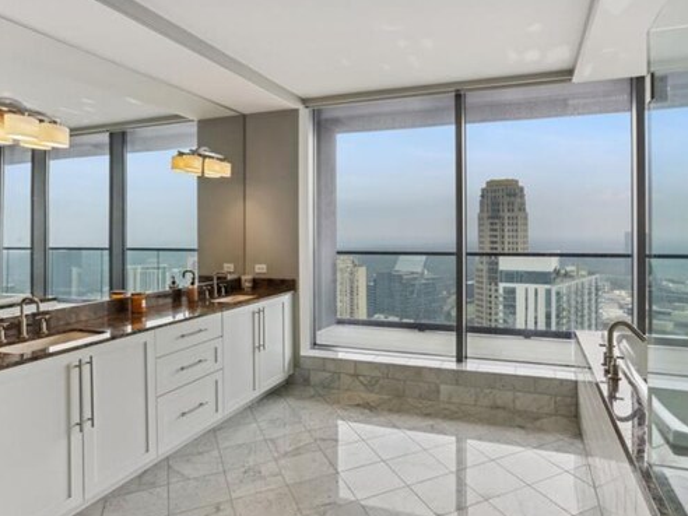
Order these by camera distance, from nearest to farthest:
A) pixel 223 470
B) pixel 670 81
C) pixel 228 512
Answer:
pixel 670 81 → pixel 228 512 → pixel 223 470

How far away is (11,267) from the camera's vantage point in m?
2.61

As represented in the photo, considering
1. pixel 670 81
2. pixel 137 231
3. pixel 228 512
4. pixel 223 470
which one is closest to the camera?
pixel 670 81

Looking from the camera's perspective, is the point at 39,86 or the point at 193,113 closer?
the point at 39,86

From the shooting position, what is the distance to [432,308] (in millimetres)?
4120

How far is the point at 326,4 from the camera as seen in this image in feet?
7.94

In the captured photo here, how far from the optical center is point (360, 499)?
237 cm

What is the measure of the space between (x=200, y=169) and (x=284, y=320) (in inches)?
59.9

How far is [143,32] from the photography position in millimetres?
2590

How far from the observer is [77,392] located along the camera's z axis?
7.35 ft

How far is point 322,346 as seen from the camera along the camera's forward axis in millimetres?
4461

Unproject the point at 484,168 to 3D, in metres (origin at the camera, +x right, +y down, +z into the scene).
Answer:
(1.28, -0.81, 3.85)

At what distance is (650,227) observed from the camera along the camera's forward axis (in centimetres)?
203

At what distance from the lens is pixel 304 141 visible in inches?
167

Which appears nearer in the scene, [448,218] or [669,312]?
[669,312]

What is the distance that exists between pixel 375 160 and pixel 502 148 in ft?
3.97

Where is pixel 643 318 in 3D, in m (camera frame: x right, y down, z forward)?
(2.44, 0.49, 3.38)

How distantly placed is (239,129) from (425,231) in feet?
6.80

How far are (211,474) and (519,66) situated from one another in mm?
3526

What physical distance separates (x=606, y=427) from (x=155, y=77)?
363 centimetres

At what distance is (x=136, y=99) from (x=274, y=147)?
1.26 m

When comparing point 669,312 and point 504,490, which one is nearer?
point 669,312

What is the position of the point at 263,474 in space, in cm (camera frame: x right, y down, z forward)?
(-46, 128, 266)
